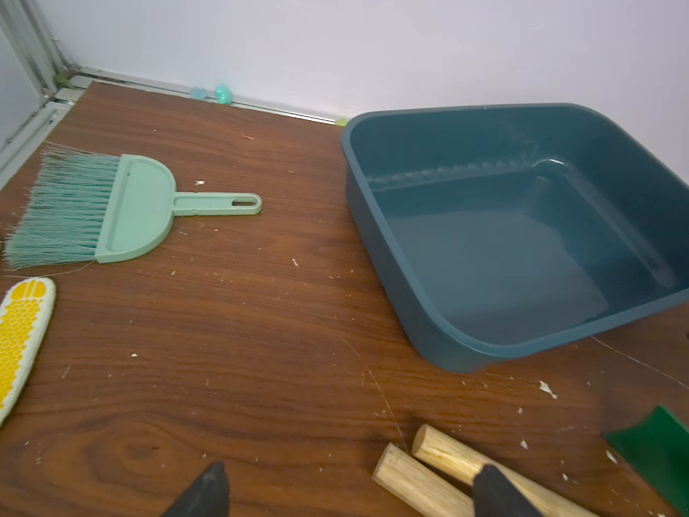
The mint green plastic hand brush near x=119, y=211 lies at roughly 300 millimetres from the camera.
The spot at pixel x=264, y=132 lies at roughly 414 millimetres from the camera.
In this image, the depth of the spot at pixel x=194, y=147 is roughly 377 millimetres.
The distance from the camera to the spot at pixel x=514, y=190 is 408 millimetres.
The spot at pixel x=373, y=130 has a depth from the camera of 332 millimetres.
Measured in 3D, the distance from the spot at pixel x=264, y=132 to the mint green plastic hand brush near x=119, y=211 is 184 millimetres.
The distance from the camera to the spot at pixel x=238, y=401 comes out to 226 millimetres.
